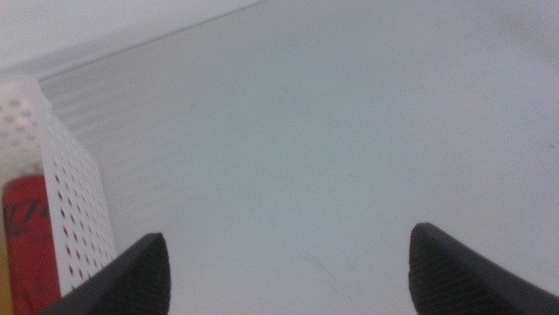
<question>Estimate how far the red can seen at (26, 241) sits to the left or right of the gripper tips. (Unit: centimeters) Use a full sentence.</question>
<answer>The lateral shift required before the jaws line up with the red can seen at (26, 241) is 22.9 cm to the left.</answer>
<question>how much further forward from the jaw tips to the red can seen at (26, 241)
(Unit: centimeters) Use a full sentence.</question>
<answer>Only counting the approach direction, the red can seen at (26, 241) is forward of the fingertip plane by 20.4 cm.</answer>
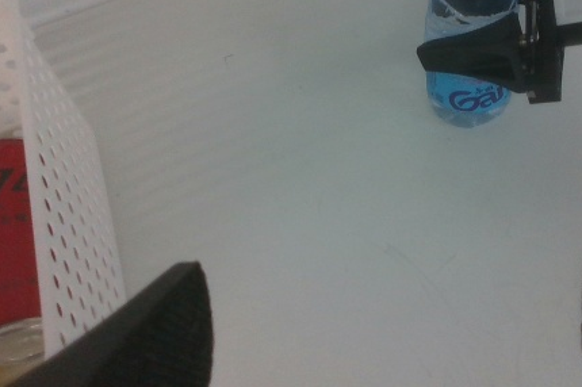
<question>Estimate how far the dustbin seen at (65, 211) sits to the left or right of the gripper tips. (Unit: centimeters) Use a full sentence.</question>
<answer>The lateral shift required before the jaws line up with the dustbin seen at (65, 211) is 17.5 cm to the left.</answer>
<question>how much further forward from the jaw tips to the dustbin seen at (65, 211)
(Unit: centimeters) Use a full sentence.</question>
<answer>Only counting the approach direction, the dustbin seen at (65, 211) is forward of the fingertip plane by 19.8 cm.</answer>
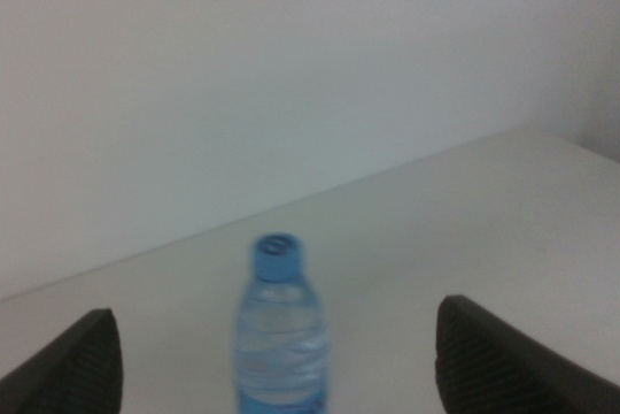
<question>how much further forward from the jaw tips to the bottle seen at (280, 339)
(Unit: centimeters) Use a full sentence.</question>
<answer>Only counting the approach direction, the bottle seen at (280, 339) is forward of the fingertip plane by 17.3 cm.</answer>
